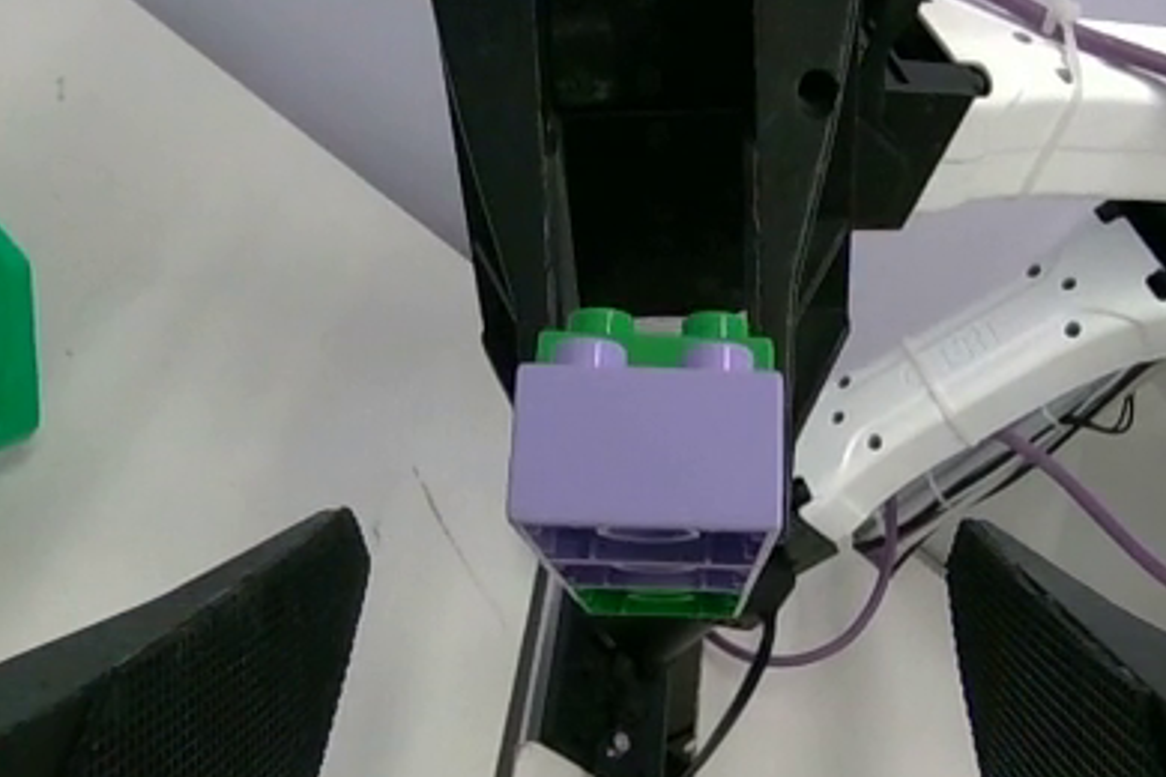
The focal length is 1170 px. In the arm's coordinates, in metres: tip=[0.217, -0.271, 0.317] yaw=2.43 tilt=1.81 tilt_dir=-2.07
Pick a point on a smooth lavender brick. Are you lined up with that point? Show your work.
Smooth lavender brick: pixel (647, 458)
Where the gripper would land if it went straight down: (649, 537)
Gap right in the image ≈ -0.010 m
Gap up in the image ≈ -0.006 m, after correcting for the viewing angle (in raw pixels, the point is above the landing spot)
Image right, in the arm's axes = (cos(yaw), sin(yaw)) = (cos(2.43), sin(2.43)) = (-0.757, 0.653)
Image up, in the arm's axes = (-sin(yaw), cos(yaw)) = (-0.653, -0.757)
Move = gap right × image right + gap up × image up = -0.010 × (-0.757, 0.653) + (-0.006) × (-0.653, -0.757) = (0.011, -0.002) m
New position = tip + move = (0.217, -0.271) + (0.011, -0.002) = (0.228, -0.273) m
Distance to move = √(0.011² + (-0.002)²) = 0.011 m
Lined up (within 0.02 m)? 0.011 < 0.02, so yes
